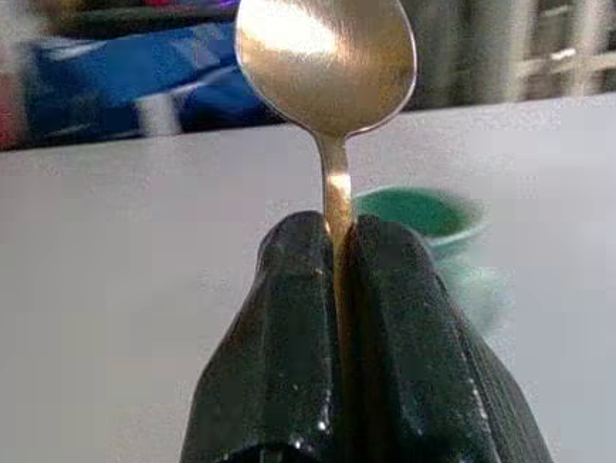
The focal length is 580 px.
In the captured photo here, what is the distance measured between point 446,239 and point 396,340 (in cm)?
26.2

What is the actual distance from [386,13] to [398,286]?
81 mm

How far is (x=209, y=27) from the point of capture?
836 mm

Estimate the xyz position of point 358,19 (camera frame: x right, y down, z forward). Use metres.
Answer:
(0.012, -0.049, 0.130)

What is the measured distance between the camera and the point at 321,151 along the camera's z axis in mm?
119

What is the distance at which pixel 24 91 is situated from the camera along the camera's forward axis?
78.1 centimetres

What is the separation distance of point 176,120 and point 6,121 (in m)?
0.240

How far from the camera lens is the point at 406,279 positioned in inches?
2.96

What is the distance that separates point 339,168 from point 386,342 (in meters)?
0.055

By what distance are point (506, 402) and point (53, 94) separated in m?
0.830

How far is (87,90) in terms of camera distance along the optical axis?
0.760 m

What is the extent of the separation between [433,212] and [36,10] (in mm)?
790

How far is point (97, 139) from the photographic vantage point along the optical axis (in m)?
0.786

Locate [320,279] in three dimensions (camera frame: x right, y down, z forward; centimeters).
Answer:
(0.2, 0.6, 7.6)

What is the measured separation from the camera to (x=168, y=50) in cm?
79.6

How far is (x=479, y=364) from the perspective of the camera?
2.53 inches

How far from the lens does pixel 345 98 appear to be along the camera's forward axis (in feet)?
0.405

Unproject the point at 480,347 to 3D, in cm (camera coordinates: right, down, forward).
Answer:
(2.0, 1.3, 6.8)

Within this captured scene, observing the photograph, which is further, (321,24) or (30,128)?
(30,128)
